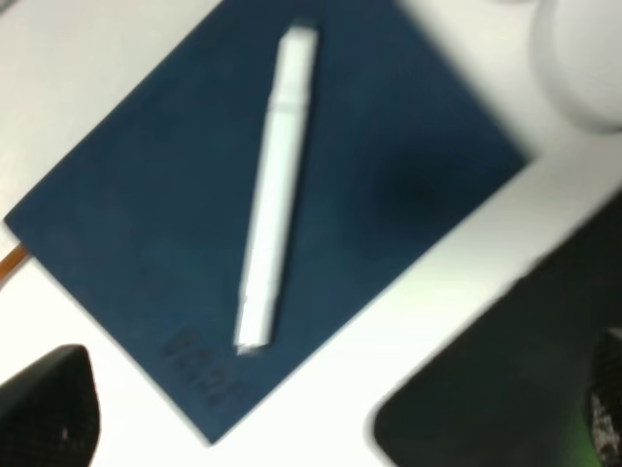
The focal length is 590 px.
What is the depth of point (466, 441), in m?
0.335
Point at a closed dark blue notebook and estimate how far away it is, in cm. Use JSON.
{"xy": [147, 224], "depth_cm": 30.8}
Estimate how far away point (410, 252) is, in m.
0.311
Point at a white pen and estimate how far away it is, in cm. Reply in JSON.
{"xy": [277, 195], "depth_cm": 29.6}
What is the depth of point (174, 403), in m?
0.322
